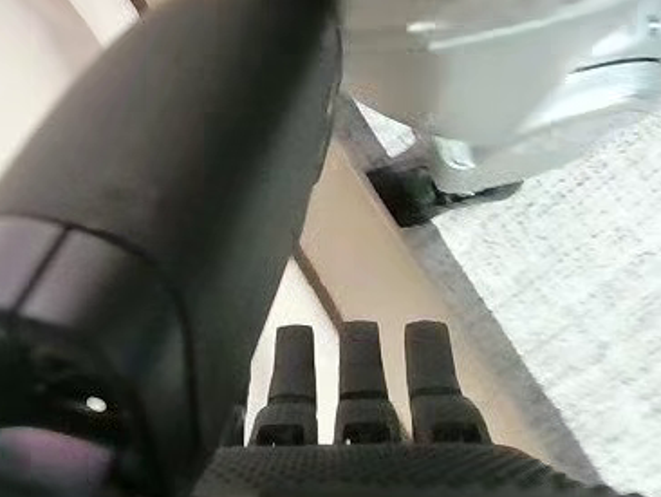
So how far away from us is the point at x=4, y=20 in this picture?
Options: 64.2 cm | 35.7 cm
35.7 cm
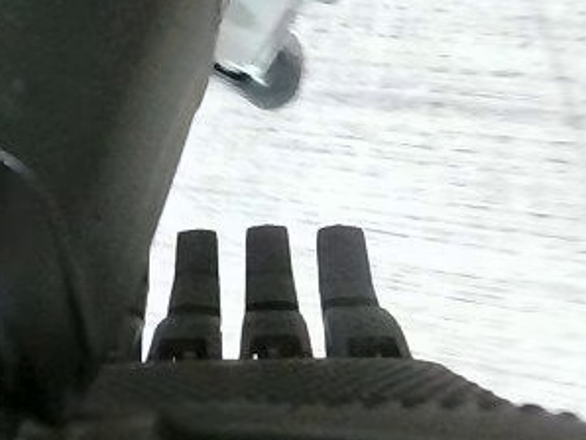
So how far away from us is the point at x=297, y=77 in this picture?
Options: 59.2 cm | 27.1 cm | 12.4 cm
59.2 cm
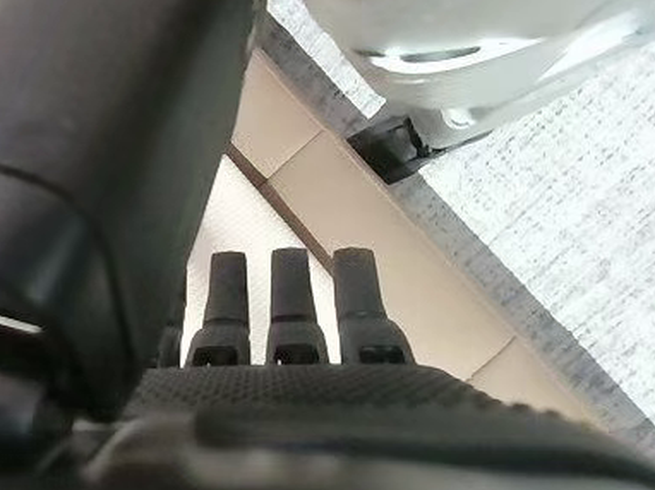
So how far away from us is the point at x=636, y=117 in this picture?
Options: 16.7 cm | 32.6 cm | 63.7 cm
63.7 cm
